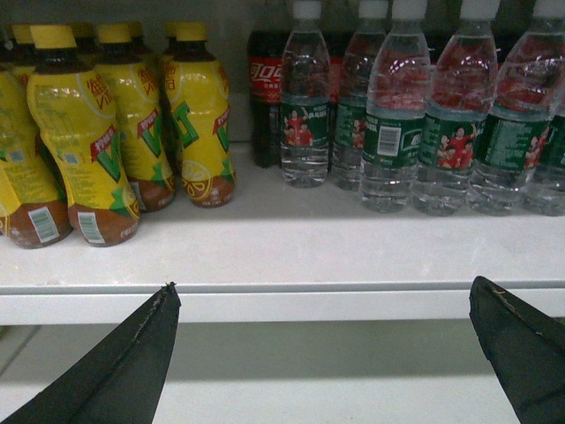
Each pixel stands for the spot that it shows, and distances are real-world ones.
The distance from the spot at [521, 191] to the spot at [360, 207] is 18.2 centimeters.
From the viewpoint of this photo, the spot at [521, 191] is 40.2 centimeters away.
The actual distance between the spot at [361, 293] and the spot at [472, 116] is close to 21.4 centimeters.
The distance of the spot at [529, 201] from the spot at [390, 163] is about 18.3 centimeters.
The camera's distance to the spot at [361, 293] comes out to 32.2 centimeters.
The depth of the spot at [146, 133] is 38.7 centimeters.
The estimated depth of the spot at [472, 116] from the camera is 35.9 centimeters.
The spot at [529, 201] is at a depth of 42.4 centimeters.
